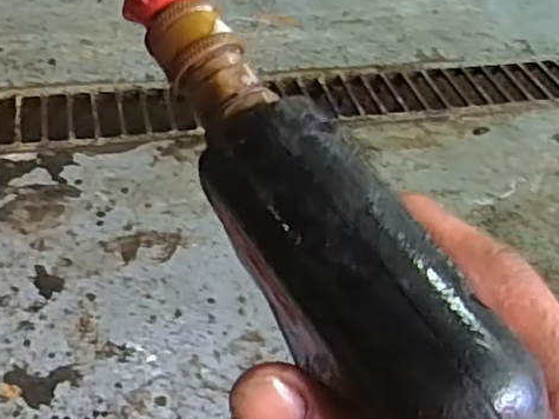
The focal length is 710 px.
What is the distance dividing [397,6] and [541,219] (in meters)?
0.761

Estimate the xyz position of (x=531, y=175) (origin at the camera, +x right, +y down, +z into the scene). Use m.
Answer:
(0.457, -0.061, 1.301)

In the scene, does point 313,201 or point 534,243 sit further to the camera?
point 534,243

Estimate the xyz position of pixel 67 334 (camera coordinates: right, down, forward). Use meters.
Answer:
(-0.300, 0.177, 0.989)

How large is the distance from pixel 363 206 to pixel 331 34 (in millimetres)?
1534

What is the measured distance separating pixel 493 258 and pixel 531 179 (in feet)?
3.891

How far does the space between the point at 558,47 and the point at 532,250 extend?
723 mm

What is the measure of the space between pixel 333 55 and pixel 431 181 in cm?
45.2

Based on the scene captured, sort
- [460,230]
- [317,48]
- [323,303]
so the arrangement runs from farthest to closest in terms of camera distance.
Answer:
[317,48], [460,230], [323,303]

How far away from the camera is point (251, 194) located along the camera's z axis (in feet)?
0.553

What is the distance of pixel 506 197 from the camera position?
49.65 inches

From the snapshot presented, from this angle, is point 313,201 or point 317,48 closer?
point 313,201

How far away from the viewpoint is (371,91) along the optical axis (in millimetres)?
1519

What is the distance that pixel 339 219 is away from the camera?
6.17 inches

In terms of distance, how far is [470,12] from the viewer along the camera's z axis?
1752mm

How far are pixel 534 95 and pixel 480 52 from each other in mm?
164

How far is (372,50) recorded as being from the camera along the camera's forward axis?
161.0cm

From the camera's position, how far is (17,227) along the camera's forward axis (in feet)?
3.699

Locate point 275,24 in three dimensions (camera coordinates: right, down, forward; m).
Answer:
(-0.009, -0.428, 1.625)

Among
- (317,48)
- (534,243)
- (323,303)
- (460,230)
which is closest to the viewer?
(323,303)

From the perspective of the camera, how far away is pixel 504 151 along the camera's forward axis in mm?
1357

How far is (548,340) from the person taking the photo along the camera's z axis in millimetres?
168
